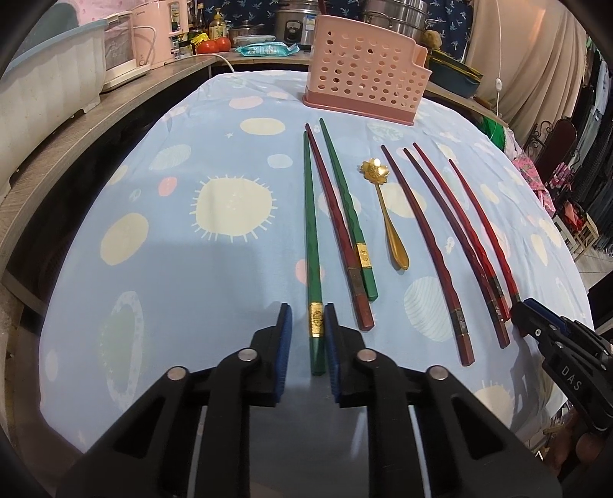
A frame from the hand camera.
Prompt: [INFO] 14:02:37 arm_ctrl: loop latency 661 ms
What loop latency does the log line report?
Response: The log line reports a loop latency of 661 ms.

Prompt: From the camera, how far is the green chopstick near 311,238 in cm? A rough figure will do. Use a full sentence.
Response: From the lens, the green chopstick near 311,238 is about 16 centimetres away.

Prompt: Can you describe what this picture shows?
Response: A robot gripper reaches over a table with a light blue patterned cloth, where green and red chopsticks and a gold spoon are laid out in front of a pink perforated holder, with household items in the background.

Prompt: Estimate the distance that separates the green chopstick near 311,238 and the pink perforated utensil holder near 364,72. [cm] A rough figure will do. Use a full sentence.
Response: Measured in 3D, the distance from the green chopstick near 311,238 to the pink perforated utensil holder near 364,72 is 27 centimetres.

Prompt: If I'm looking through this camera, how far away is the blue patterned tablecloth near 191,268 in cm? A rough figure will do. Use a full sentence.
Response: The image puts the blue patterned tablecloth near 191,268 at a depth of 14 centimetres.

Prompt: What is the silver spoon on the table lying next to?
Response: The spoon is gold, not silver, and it lies between chopsticks.

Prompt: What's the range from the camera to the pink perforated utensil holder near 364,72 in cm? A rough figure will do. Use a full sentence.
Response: In this image, the depth of the pink perforated utensil holder near 364,72 is roughly 26 centimetres.

